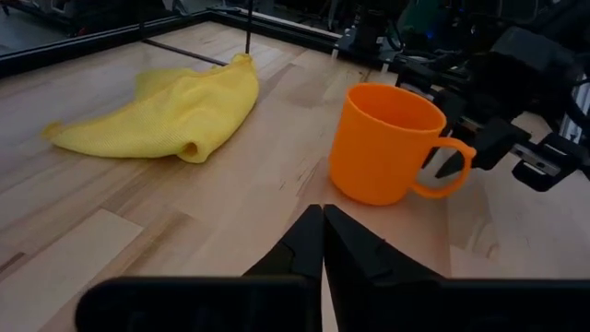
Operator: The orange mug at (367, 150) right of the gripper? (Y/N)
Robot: Y
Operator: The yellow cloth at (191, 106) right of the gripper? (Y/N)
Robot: N
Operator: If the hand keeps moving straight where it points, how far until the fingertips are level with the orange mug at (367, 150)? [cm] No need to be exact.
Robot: 15 centimeters
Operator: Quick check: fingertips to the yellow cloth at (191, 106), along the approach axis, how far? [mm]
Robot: 224 millimeters
